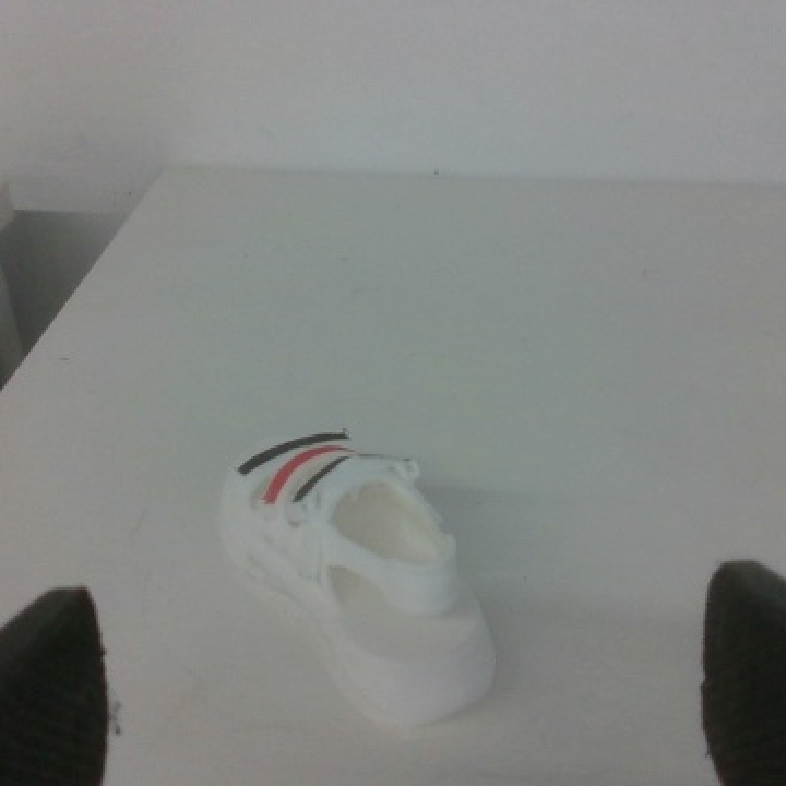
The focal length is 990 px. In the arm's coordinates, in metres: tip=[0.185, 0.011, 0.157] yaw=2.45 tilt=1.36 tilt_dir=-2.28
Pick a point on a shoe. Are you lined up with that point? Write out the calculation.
Shoe: at (356, 570)
Going straight down, the gripper lands: below the image
Offset right in the image: about -0.007 m
Offset up in the image: about 0.128 m
Image right, in the arm's axes = (cos(yaw), sin(yaw)) = (cos(2.45), sin(2.45)) = (-0.770, 0.638)
Image up, in the arm's axes = (-sin(yaw), cos(yaw)) = (-0.638, -0.770)
Move = offset right * image right + offset up * image up = -0.007 * (-0.770, 0.638) + 0.128 * (-0.638, -0.770) = (-0.076, -0.103) m
New position = tip + move = (0.185, 0.011) + (-0.076, -0.103) = (0.109, -0.092) m
Distance to move = sqrt((-0.076)^2 + (-0.103)^2) = 0.128 m
Lined up (within 0.02 m)? 0.128 >= 0.02, so no
